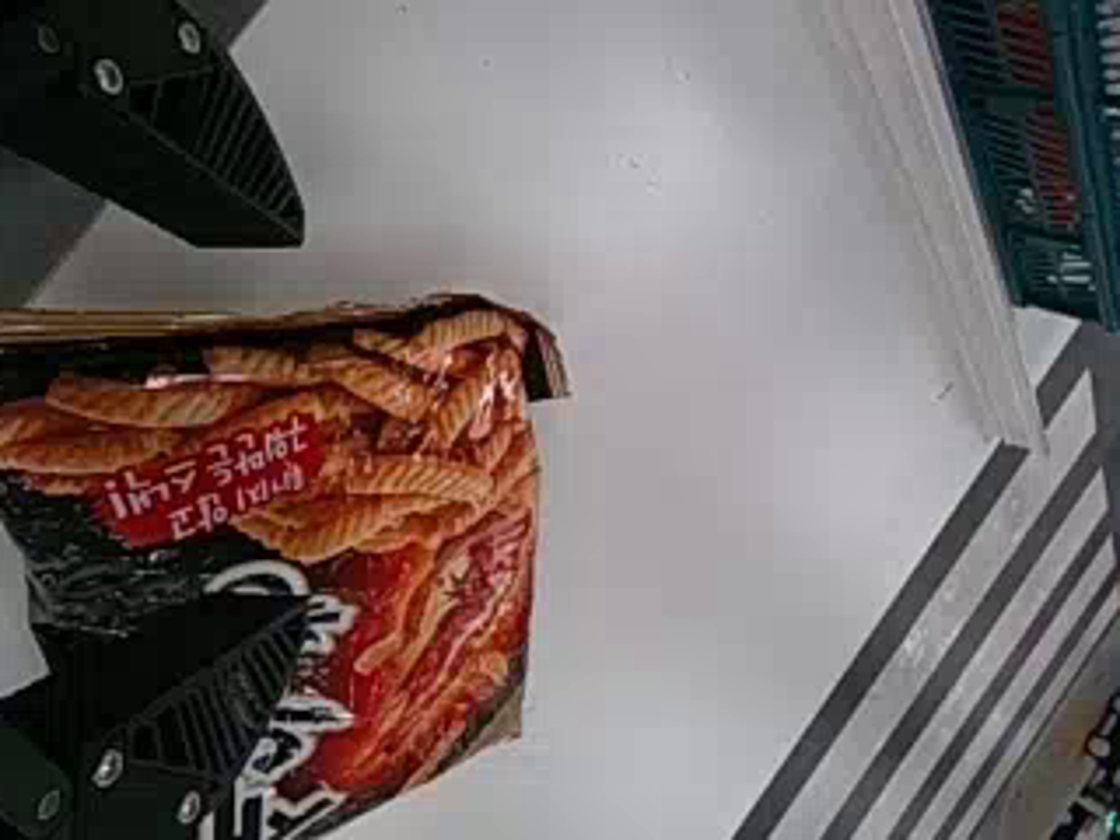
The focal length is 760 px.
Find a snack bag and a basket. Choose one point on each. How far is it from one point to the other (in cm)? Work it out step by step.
Snack bag: at (292, 456), depth ≈ 19.2 cm
Basket: at (1086, 78), depth ≈ 32.2 cm
Gap in the image plane ≈ 32.9 cm
Depth gap = 32.2 − 19.2 = 13.0 cm
Straight-line distance = √(gap in the image plane² + depth gap²) = √(32.9² + 13.0²) = 35.4 cm
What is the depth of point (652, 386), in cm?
34.0
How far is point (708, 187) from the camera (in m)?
0.314
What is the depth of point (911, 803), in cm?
392.7
